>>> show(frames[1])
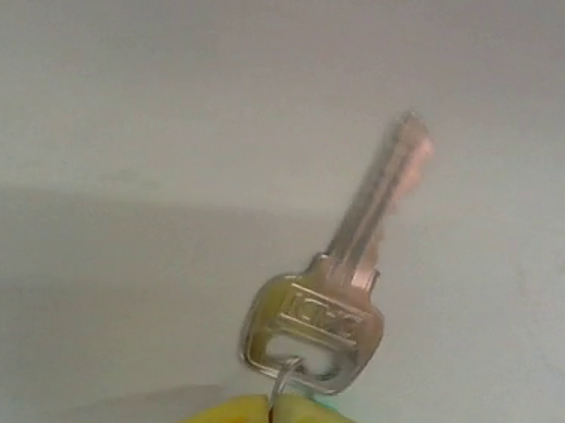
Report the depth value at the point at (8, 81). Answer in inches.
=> 3.3 in, roughly.
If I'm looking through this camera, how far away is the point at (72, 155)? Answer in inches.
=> Looks like 3.5 in.
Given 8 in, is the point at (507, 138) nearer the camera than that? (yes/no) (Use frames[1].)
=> yes
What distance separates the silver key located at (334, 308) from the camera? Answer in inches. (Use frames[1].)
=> Its depth is about 4.3 in.
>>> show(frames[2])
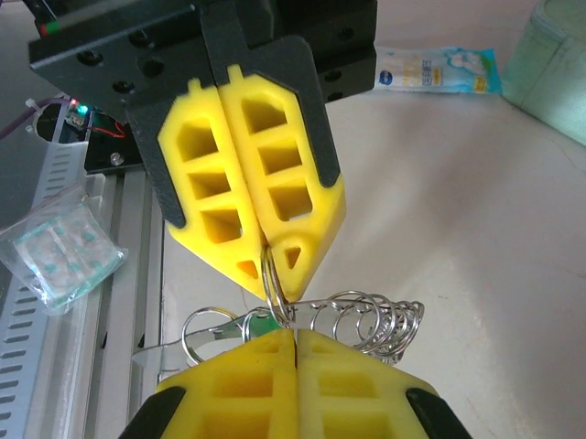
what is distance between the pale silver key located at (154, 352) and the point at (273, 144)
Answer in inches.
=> It comes to 9.4 in.
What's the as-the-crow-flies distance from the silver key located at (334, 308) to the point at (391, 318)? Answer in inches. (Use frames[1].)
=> Roughly 0.5 in.
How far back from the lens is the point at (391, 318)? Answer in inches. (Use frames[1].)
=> That's 4.4 in.
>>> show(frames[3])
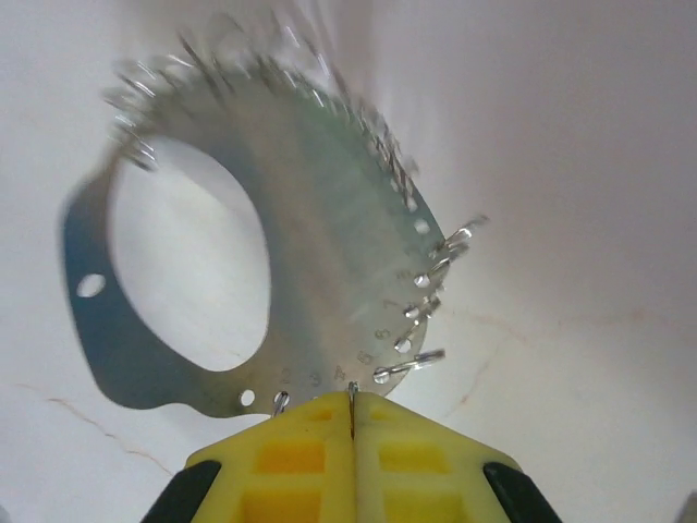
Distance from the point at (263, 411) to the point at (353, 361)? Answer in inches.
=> My estimate is 1.9 in.
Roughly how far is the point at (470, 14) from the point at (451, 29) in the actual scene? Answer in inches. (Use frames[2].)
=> They're about 2.1 in apart.
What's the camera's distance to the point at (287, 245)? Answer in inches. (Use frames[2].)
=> Close to 3.9 in.
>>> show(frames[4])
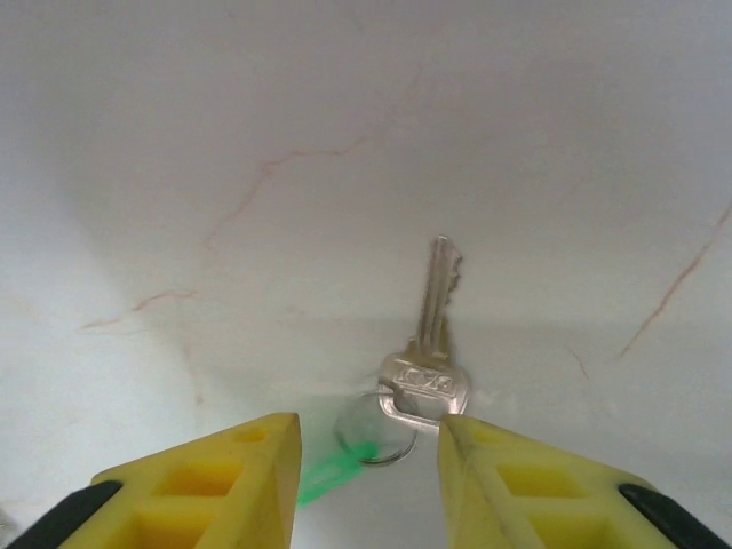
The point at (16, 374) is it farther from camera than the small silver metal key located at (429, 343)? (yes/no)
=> yes
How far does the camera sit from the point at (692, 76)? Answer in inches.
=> The camera is 3.8 in from the point at (692, 76).
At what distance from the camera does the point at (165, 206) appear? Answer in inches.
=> I'd say 5.0 in.
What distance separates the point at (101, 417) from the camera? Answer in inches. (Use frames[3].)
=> Maybe 8.2 in.
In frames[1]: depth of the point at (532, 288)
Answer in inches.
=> Depth: 4.7 in.
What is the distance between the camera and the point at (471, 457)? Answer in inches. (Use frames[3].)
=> Approximately 2.6 in.
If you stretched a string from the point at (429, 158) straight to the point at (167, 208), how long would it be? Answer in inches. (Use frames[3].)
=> The distance is about 4.8 in.
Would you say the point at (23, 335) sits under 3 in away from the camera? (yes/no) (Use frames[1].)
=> no
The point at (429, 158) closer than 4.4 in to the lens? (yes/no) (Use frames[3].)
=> no
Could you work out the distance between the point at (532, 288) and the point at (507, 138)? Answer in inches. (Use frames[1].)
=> roughly 1.3 in
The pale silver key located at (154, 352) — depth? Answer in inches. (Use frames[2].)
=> Estimated at 10.8 in.
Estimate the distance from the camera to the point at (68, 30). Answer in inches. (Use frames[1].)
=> 3.3 in.
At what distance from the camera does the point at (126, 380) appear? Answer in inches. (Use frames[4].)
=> 5.7 in or so.
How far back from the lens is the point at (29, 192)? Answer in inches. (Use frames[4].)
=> 5.4 in or so.
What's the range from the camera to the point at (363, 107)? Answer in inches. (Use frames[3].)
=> Estimated at 7.3 in.
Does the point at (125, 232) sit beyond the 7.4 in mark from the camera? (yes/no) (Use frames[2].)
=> yes
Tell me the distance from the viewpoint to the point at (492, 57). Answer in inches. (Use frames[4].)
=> I'd say 4.0 in.
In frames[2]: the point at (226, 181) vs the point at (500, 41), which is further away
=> My answer is the point at (500, 41).
